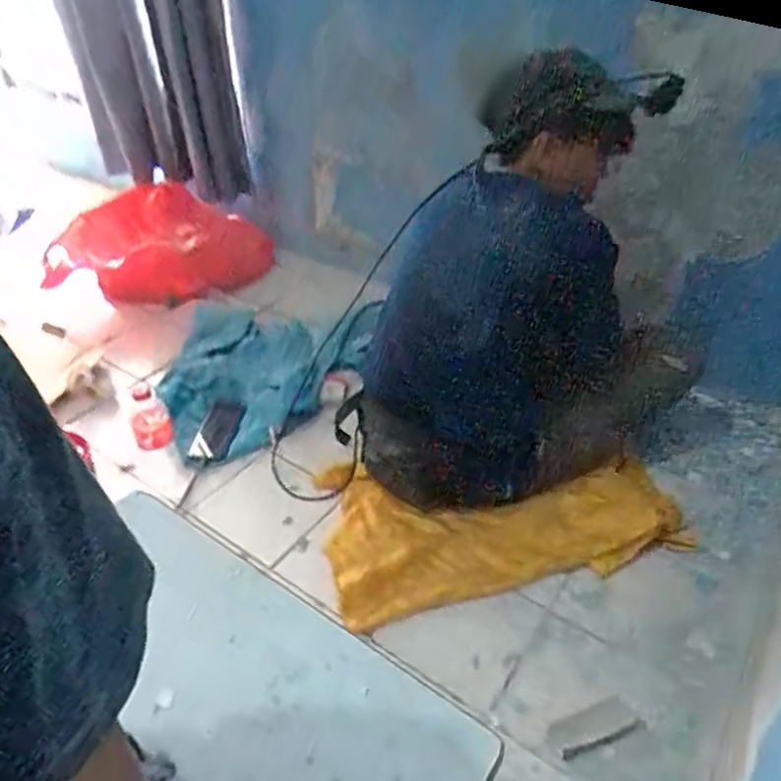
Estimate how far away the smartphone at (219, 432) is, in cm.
130.2
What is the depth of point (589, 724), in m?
0.82
